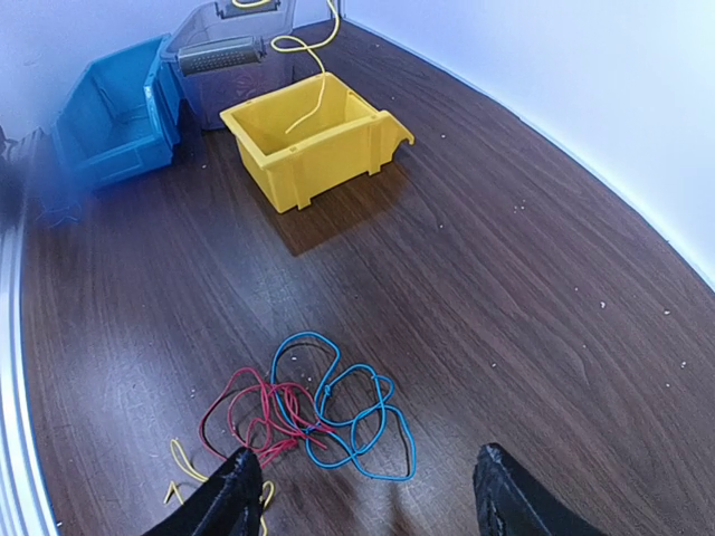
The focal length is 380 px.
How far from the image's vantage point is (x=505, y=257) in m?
0.351

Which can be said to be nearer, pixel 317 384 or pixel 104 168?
pixel 317 384

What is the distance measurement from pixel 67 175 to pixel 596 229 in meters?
0.641

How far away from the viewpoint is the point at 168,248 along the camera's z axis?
36.3 centimetres

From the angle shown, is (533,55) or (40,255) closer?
(40,255)

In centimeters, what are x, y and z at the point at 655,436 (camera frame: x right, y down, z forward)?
(25.7, 15.0, 24.0)

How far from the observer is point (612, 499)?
0.216m

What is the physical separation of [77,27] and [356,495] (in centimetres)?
84.8

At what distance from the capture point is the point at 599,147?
16.75 inches

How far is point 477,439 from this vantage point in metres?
0.256

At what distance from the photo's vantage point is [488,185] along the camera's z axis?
40.8 centimetres

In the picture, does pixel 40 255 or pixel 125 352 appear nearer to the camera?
pixel 125 352

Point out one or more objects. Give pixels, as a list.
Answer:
- blue cable [358, 402]
- red cable [259, 408]

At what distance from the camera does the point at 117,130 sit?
502 millimetres

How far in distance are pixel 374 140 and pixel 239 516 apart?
1.175 feet

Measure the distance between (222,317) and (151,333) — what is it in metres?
0.073

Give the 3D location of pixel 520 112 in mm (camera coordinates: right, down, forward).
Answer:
(234, -229, 501)

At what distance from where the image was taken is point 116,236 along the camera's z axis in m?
0.375
